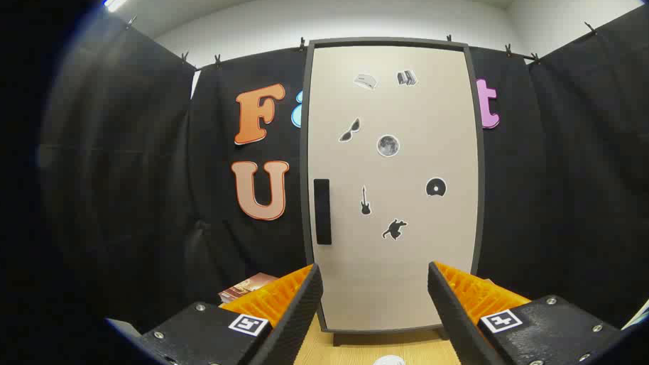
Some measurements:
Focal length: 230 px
Is the spot at pixel x=292, y=127 nearer to the camera than the spot at pixel x=458, y=170, or the other way round?
Answer: Looks like the spot at pixel x=458, y=170.
Estimate, in the real 3D scene, the distance from the dark vertical handle at x=322, y=211 to the spot at pixel x=417, y=287.
Answer: Around 10.8 inches, point to point.
Locate the tall beige shoe cabinet and estimate the distance from the camera (inches).
Answer: x=390, y=189, 16.4 inches
